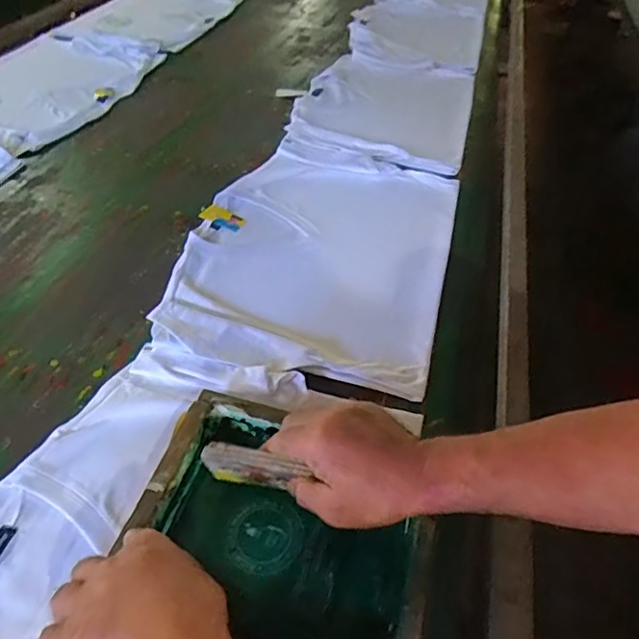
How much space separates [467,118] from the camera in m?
1.245

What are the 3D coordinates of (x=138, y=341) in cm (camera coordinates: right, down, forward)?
(-22.3, 2.7, 68.2)

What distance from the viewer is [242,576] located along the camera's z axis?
0.489 meters

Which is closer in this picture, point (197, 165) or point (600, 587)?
point (600, 587)

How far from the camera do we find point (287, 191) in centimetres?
93.9

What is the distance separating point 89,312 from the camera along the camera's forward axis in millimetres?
722

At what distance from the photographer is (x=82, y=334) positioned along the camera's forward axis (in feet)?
2.280

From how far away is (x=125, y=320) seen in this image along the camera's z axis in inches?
28.19

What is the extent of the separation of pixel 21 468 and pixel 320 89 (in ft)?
3.312

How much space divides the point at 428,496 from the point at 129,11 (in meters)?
1.625

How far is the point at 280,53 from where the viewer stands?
1.374m

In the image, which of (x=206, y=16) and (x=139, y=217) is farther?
(x=206, y=16)

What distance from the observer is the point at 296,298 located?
0.756 meters

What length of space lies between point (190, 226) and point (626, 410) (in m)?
0.665

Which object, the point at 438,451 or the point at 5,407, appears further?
the point at 5,407

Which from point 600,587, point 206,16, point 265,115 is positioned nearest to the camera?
point 600,587

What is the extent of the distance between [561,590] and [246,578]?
436 mm

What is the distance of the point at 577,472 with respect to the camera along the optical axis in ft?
1.282

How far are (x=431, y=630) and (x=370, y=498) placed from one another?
0.586ft

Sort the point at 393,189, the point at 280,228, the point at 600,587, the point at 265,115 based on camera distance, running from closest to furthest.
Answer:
the point at 600,587
the point at 280,228
the point at 393,189
the point at 265,115

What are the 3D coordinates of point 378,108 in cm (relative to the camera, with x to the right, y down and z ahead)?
(13.2, -47.1, 123.8)

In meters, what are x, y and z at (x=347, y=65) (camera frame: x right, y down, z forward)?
(0.069, -0.620, 1.357)

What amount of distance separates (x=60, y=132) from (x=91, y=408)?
67.3 cm
